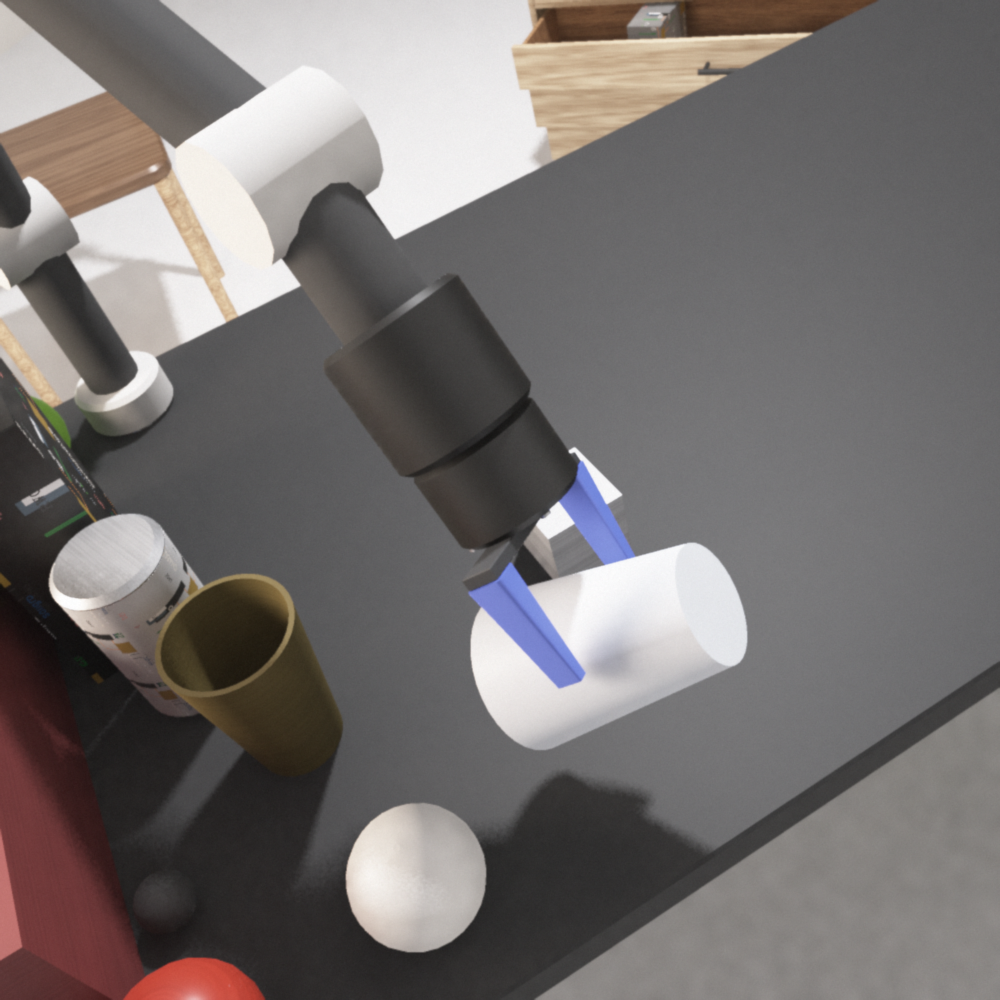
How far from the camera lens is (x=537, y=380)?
74.6 centimetres

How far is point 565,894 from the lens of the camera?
489 millimetres

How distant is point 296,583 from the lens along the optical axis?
26.09 inches

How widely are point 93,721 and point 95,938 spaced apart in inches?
6.89

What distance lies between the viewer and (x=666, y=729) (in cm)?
53.6

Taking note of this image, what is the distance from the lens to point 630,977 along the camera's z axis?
44.40 inches

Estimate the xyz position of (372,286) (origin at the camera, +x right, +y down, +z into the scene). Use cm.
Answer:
(-5.0, -8.3, 38.7)

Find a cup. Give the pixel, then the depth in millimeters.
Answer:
(616, 641), 410 millimeters

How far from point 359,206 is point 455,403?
0.086 metres

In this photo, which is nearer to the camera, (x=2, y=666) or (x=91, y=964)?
(x=91, y=964)

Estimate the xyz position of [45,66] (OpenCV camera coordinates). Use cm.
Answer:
(-159.2, -151.9, 348.5)

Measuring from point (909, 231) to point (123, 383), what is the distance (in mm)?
626

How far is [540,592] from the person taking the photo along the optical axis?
0.448 meters

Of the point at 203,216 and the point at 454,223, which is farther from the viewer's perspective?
the point at 454,223

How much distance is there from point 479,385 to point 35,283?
0.472 metres

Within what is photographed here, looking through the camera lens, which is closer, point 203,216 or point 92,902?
point 203,216

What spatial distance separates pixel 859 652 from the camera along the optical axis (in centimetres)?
54.2

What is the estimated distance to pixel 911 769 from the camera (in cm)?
121.5
